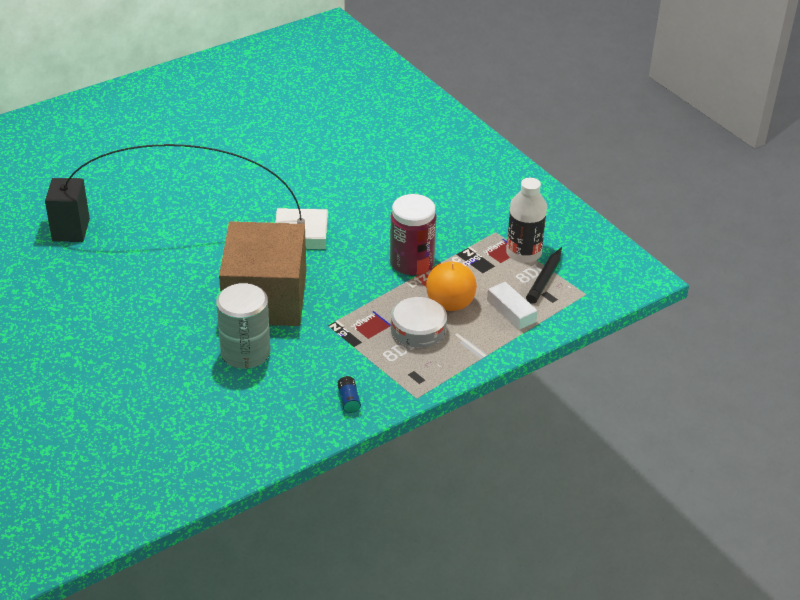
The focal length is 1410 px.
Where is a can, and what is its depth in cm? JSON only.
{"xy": [243, 325], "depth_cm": 202.7}
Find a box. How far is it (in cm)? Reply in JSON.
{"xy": [268, 265], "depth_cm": 211.8}
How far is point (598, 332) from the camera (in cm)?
218.0
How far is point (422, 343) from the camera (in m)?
2.119
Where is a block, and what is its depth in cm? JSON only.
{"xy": [512, 305], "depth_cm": 216.9}
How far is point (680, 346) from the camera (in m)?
3.308
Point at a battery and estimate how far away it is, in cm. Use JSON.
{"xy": [349, 394], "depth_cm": 201.7}
